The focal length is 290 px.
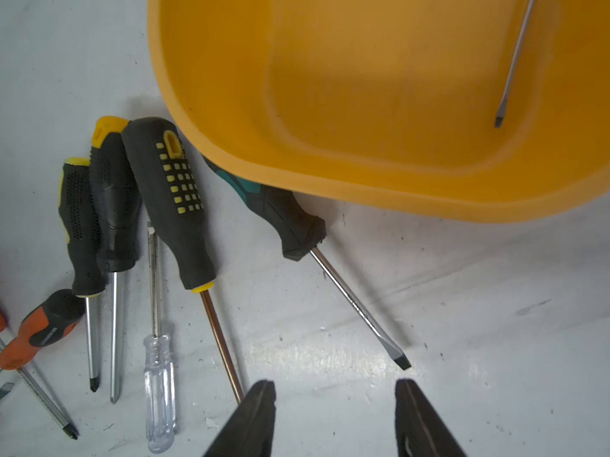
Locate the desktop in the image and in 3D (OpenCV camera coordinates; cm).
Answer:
(559, 330), at (12.4, 4.6, 12.9)

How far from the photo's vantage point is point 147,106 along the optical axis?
19.4 cm

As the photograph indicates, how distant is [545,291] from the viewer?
12.9cm

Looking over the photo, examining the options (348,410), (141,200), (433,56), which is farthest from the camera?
(141,200)

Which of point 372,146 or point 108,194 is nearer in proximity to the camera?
point 372,146

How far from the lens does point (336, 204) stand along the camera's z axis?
0.160 meters

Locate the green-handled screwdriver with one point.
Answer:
[285,213]

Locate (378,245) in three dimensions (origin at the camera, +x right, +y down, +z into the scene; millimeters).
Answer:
(40, 9, 154)

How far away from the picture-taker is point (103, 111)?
8.09 inches

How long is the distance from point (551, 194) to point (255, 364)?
6.86 inches

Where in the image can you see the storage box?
(380, 181)

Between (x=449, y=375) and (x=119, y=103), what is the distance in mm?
251

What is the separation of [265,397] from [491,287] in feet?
0.387

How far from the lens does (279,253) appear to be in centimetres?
17.4

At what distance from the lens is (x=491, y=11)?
0.402 ft

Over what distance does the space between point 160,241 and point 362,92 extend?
0.502 feet

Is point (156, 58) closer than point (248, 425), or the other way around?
point (248, 425)

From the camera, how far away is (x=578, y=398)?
0.129 meters

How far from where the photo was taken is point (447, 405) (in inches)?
5.90

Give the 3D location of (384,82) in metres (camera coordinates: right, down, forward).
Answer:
(0.040, -0.068, 0.143)
